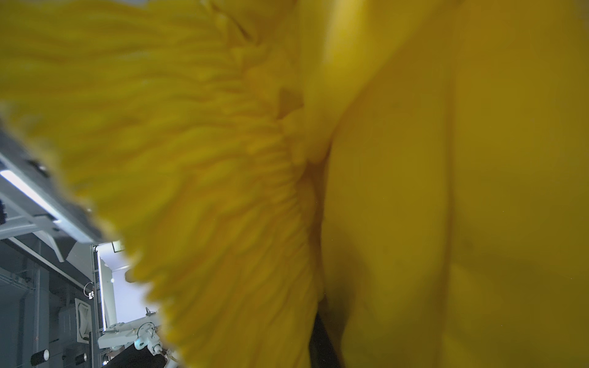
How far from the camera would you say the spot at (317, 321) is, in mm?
81 millimetres
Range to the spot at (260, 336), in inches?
2.6 inches
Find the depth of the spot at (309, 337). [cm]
7.6 centimetres
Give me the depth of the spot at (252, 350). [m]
0.064 metres
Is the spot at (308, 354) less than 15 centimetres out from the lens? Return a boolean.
true
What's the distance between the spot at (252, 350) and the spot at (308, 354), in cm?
1.9 centimetres
